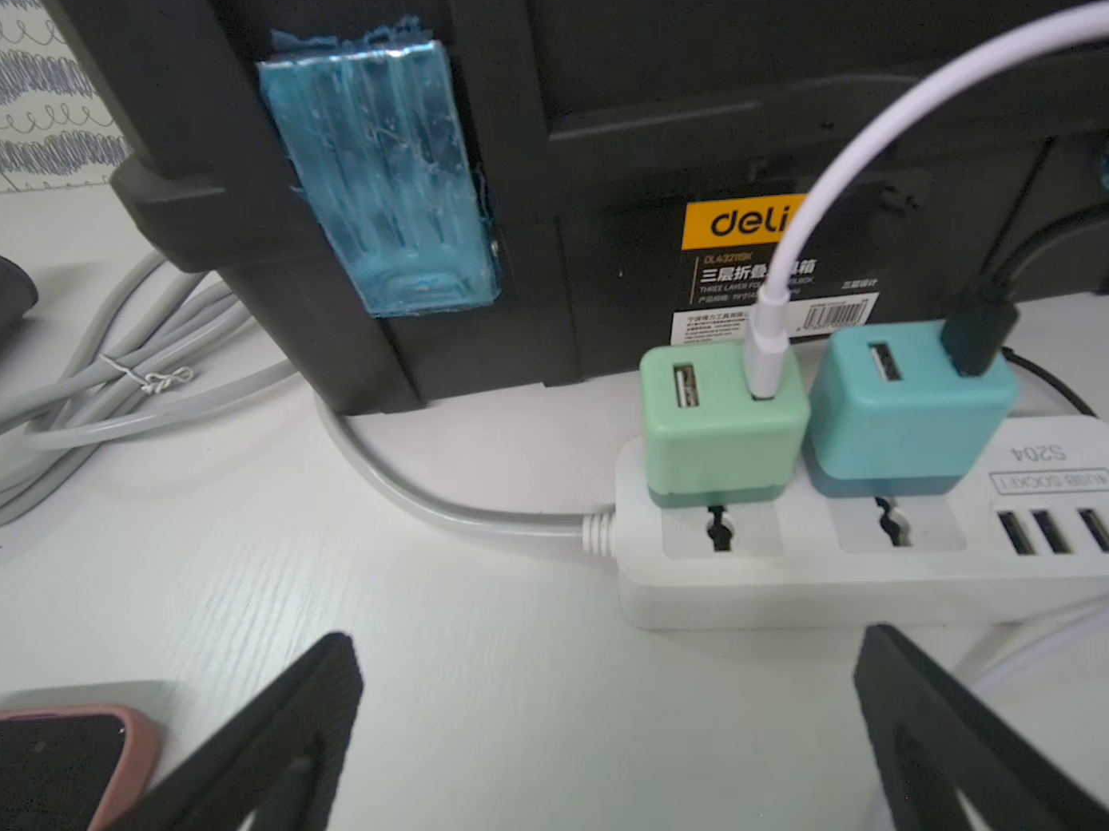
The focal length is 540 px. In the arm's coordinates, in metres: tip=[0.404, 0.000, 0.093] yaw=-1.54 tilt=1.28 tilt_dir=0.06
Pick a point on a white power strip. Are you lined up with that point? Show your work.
White power strip: pixel (1050, 529)
Where the gripper would land if it went straight down: (627, 771)
Error right in the image ≈ 0.128 m
Error up in the image ≈ 0.050 m
Image right, in the arm's axes = (cos(yaw), sin(yaw)) = (cos(-1.54), sin(-1.54)) = (0.031, -1.000)
Image up, in the arm's axes = (-sin(yaw), cos(yaw)) = (1.000, 0.031)
Move = error right × image right + error up × image up = 0.128 × (0.031, -1.000) + 0.050 × (1.000, 0.031) = (0.054, -0.126) m
Goal = tip + move = (0.404, 0.000) + (0.054, -0.126) = (0.458, -0.126) m
Distance to move = √(0.054² + (-0.126)²) = 0.137 m
Lined up (within 0.02 m)? 0.137 ≥ 0.02, so no
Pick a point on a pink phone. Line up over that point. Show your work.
Pink phone: pixel (11, 775)
Where the gripper would land if it went straight down: (627, 771)
Error right in the image ≈ -0.177 m
Error up in the image ≈ -0.002 m
Image right, in the arm's axes = (cos(yaw), sin(yaw)) = (cos(-1.54), sin(-1.54)) = (0.031, -1.000)
Image up, in the arm's axes = (-sin(yaw), cos(yaw)) = (1.000, 0.031)
Move = error right × image right + error up × image up = -0.177 × (0.031, -1.000) + (-0.002) × (1.000, 0.031) = (-0.007, 0.177) m
Goal = tip + move = (0.404, 0.000) + (-0.007, 0.177) = (0.397, 0.177) m
Distance to move = √((-0.007)² + 0.177²) = 0.177 m
Lined up to begin with (within 0.02 m)? 0.177 ≥ 0.02, so no
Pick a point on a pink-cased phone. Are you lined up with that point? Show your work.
Pink-cased phone: pixel (139, 749)
Where the gripper would land if it went straight down: (627, 771)
Error right in the image ≈ -0.144 m
Error up in the image ≈ 0.004 m
Image right, in the arm's axes = (cos(yaw), sin(yaw)) = (cos(-1.54), sin(-1.54)) = (0.031, -1.000)
Image up, in the arm's axes = (-sin(yaw), cos(yaw)) = (1.000, 0.031)
Move = error right × image right + error up × image up = -0.144 × (0.031, -1.000) + 0.004 × (1.000, 0.031) = (0.000, 0.144) m
Goal = tip + move = (0.404, 0.000) + (0.000, 0.144) = (0.404, 0.144) m
Distance to move = √(0.000² + 0.144²) = 0.144 m
Lined up (within 0.02 m)? 0.144 ≥ 0.02, so no
